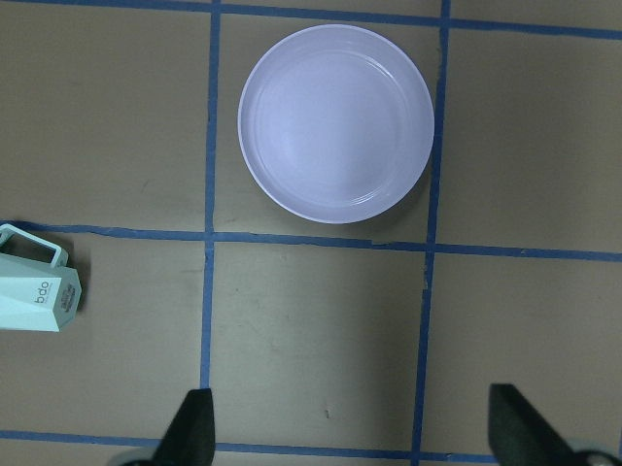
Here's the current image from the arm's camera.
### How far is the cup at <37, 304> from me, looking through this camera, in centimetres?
~43.2 cm

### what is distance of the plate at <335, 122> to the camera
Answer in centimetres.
~48.0 cm

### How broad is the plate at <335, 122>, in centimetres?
~20.1 cm

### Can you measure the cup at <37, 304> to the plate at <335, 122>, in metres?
~0.347 m

